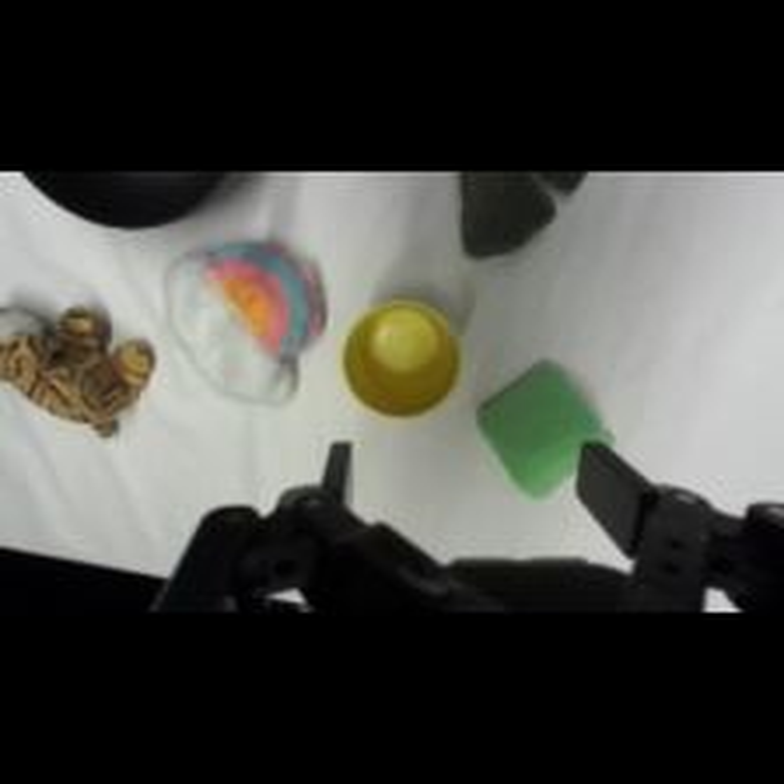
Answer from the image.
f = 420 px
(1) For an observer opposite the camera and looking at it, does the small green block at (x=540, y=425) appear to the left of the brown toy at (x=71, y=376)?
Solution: yes
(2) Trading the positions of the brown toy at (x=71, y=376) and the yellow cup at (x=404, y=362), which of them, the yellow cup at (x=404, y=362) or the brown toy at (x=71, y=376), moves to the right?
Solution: the brown toy
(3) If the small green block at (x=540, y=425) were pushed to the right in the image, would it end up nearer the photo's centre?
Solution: no
